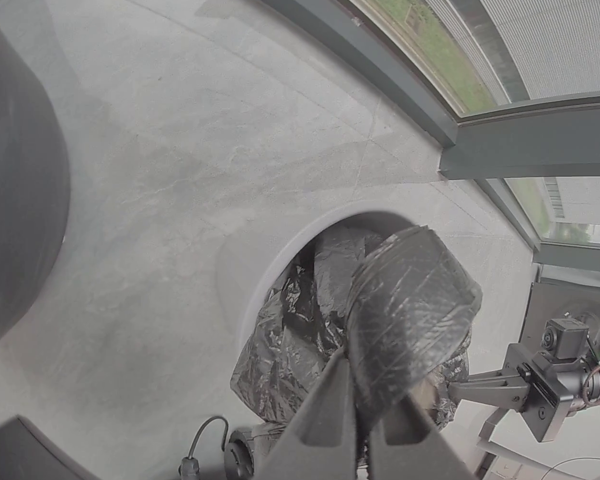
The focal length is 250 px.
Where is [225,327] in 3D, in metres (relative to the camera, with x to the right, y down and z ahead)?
(-0.118, 0.136, 0.383)

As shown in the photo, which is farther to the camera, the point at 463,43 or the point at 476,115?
the point at 476,115

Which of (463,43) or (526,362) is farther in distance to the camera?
(463,43)

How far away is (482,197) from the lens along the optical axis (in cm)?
70.7

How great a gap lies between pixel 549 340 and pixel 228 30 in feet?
1.83

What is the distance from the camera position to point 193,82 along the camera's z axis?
306 millimetres

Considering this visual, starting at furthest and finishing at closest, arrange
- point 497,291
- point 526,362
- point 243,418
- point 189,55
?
point 497,291
point 243,418
point 189,55
point 526,362

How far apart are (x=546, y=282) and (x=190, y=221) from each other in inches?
86.54

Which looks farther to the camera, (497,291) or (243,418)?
(497,291)

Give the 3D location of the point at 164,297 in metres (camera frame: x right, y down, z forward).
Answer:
(-0.191, 0.081, 0.336)

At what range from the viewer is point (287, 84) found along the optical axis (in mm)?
366

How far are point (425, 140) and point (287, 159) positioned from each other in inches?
14.87

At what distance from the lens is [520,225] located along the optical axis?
872 mm

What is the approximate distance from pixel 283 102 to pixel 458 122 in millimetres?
476

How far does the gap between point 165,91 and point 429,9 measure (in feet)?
1.51

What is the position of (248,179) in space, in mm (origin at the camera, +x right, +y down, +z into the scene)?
(-78, -88, 367)

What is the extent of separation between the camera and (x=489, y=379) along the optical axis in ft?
0.55

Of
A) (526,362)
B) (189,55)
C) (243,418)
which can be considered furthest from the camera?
(243,418)

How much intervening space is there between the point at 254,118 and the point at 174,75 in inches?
5.16

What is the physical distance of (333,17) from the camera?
33.2 centimetres

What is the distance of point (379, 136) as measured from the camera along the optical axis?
0.46 m

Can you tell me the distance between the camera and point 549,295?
3.825ft

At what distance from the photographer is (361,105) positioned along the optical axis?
0.43m
